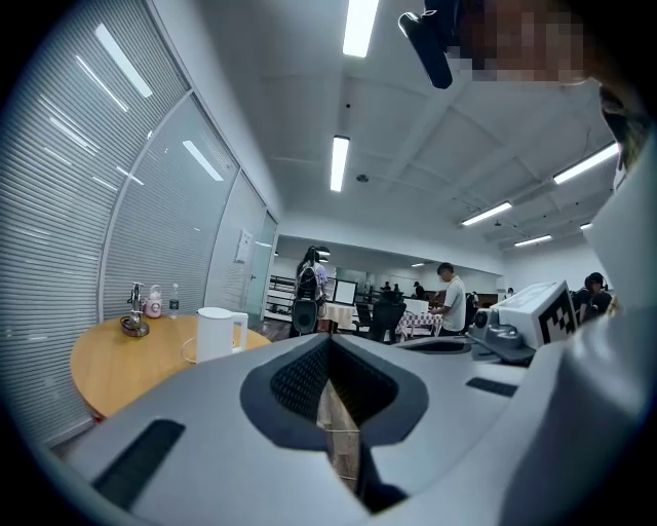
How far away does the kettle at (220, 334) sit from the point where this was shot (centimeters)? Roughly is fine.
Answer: 46 centimeters from the camera.
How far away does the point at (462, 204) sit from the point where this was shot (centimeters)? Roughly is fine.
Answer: 337 centimeters from the camera.
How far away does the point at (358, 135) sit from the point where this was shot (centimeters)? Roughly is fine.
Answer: 226 centimeters from the camera.
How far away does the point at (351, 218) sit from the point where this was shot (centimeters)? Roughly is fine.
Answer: 390 centimeters from the camera.
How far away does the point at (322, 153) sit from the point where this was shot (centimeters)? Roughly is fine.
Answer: 274 centimeters from the camera.
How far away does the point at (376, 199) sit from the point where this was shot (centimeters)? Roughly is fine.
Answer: 400 centimeters from the camera.
